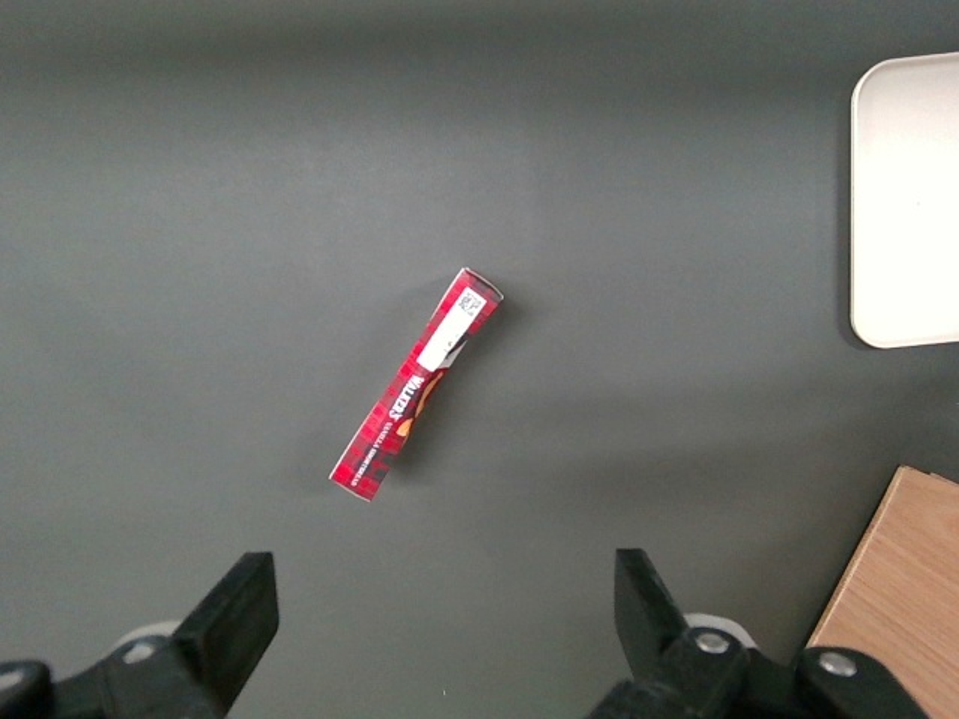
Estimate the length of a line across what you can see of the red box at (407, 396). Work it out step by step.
Physical span ≈ 21.7 cm
Endpoints: (347, 489), (485, 278)
Span in the image = √((485 - 347)² + (489 - 278)²) = 252 px
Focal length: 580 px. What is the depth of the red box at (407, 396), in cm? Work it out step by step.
Depth = focal length × physical span / span in the image = 580 × 21.7 / 252 = 49.9 cm
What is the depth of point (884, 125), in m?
0.53
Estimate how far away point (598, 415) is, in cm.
57.2
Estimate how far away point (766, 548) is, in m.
0.60
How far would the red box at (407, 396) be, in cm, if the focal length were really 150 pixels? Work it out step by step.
Depth = focal length × physical span / span in the image = 150 × 21.7 / 252 = 12.9 cm
